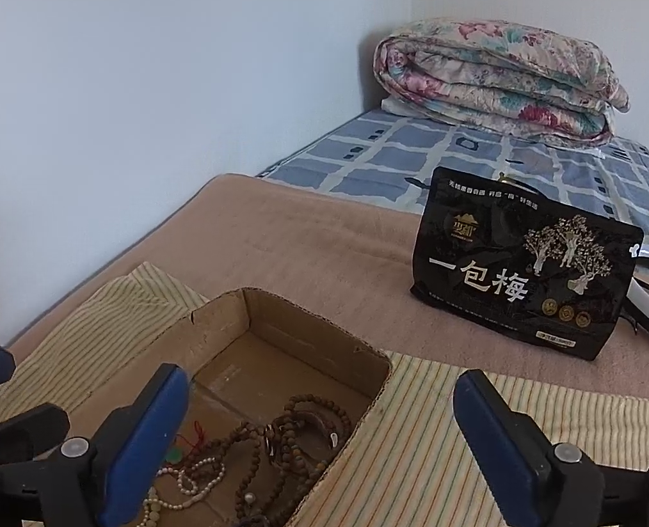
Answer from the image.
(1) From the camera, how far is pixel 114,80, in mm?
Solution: approx. 429 mm
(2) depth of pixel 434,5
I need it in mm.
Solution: approx. 1245 mm
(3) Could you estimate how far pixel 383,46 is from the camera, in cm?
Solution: approx. 97.2 cm
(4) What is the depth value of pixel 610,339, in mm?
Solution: approx. 370 mm
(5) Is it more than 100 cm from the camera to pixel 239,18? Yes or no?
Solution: no
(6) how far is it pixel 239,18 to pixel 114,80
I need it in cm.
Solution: approx. 28.1 cm
